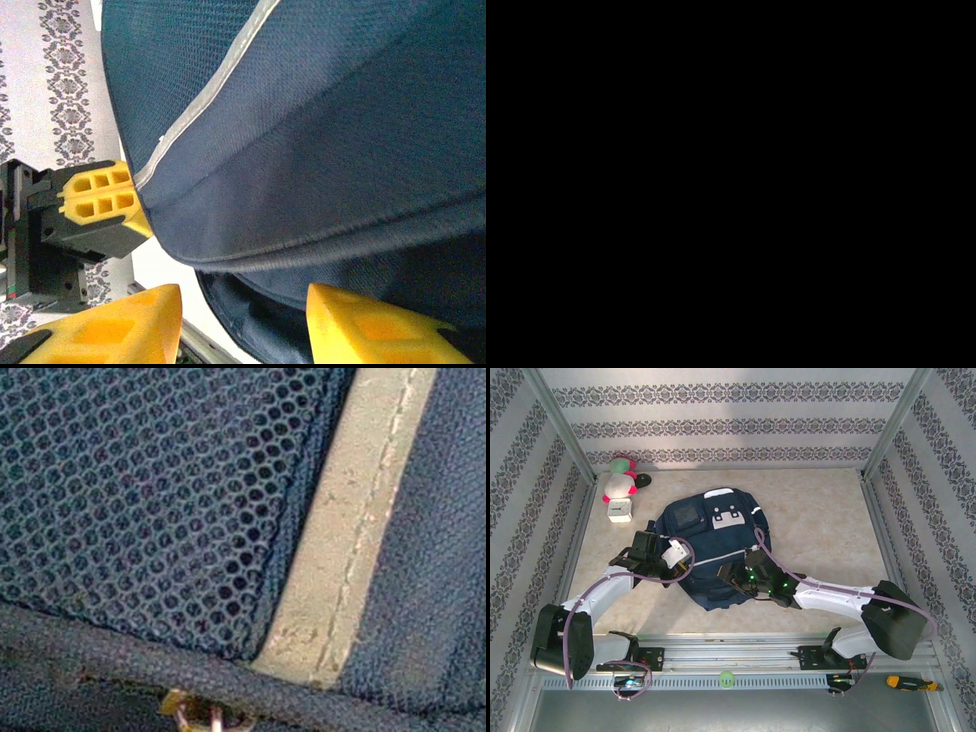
The surface at <59, 637> and the surface at <266, 512> sit about 33 mm from each other.
Seen from the camera, the surface at <301, 564> lies at a depth of 90 mm.
The depth at the surface at <59, 637> is 83 mm.
